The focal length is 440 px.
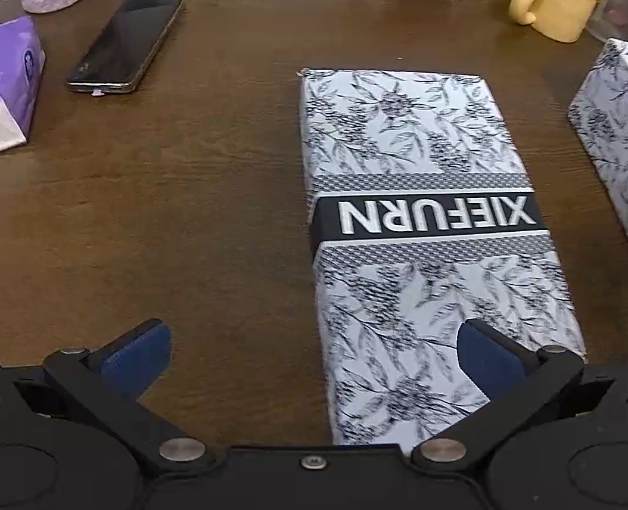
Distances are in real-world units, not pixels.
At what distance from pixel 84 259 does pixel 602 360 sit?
14.87 inches

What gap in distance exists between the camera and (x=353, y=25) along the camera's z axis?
1.380 ft

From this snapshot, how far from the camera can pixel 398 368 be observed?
22.6 cm

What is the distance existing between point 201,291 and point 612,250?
326 mm

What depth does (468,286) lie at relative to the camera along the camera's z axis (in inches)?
9.88

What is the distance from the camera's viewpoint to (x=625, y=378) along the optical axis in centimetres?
7.4

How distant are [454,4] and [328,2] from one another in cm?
16.2

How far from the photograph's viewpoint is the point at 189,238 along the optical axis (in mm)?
294

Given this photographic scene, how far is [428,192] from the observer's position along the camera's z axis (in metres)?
0.279

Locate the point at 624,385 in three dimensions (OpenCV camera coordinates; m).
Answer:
(0.063, 0.028, 0.072)

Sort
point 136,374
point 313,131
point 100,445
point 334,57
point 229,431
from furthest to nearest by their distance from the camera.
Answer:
point 334,57, point 313,131, point 229,431, point 136,374, point 100,445

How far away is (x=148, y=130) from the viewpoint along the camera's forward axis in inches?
13.16

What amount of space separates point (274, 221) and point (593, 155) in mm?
304

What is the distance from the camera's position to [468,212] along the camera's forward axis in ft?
0.901

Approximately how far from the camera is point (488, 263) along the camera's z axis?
25.9 centimetres

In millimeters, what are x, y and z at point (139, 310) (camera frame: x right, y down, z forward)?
(-111, 37, 268)

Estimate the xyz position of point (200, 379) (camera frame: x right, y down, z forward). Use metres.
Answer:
(-0.067, 0.075, 0.253)

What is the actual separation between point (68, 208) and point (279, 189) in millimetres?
163

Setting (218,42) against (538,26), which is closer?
(218,42)

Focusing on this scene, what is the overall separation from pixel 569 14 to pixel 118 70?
0.513m

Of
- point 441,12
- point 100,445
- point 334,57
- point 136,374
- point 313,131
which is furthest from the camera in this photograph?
point 441,12

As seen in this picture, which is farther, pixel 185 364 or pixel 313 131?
pixel 313 131

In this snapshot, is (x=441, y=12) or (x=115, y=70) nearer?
(x=115, y=70)
